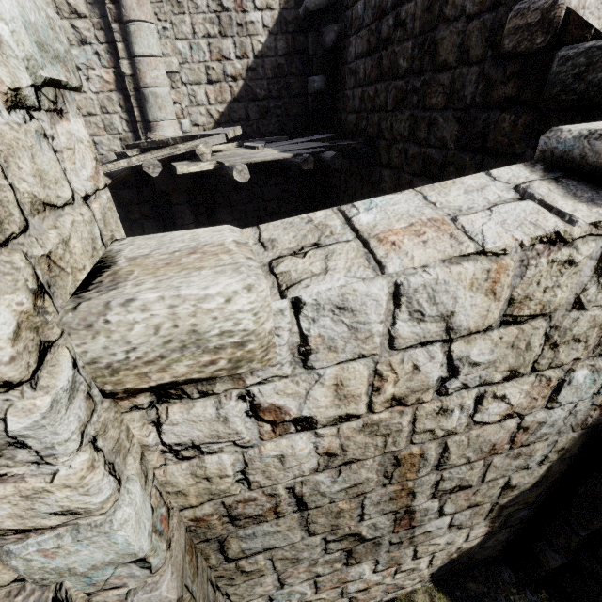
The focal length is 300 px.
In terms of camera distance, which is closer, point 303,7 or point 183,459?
point 183,459

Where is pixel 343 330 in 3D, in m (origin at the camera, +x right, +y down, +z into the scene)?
(0.20, 0.14, 1.42)

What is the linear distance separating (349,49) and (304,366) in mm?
8059

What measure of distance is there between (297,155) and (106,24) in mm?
6325

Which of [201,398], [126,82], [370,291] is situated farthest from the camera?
[126,82]

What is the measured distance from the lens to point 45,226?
1054 millimetres

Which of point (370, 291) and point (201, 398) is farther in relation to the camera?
point (201, 398)

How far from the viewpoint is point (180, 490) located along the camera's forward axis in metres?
1.76

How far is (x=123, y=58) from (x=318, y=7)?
192 inches

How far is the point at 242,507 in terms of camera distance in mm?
2014

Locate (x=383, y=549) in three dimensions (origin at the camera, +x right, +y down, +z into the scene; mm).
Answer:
(830, 2509, 3035)

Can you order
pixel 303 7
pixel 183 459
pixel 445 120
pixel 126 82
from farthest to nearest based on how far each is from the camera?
pixel 126 82
pixel 303 7
pixel 445 120
pixel 183 459

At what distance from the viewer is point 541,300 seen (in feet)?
5.37

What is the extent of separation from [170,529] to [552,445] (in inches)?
123

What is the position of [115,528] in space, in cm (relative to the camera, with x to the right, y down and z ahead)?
(-72, 88, 116)

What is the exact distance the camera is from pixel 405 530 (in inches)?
114

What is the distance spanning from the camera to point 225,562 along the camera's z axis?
237cm

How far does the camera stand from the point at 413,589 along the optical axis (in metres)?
4.06

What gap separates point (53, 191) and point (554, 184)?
2.40 metres

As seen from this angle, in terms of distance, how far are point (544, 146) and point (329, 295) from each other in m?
1.74

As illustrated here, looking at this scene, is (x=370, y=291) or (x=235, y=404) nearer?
(x=370, y=291)

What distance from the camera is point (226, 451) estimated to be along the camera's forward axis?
5.51ft

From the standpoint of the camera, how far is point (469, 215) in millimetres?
1532
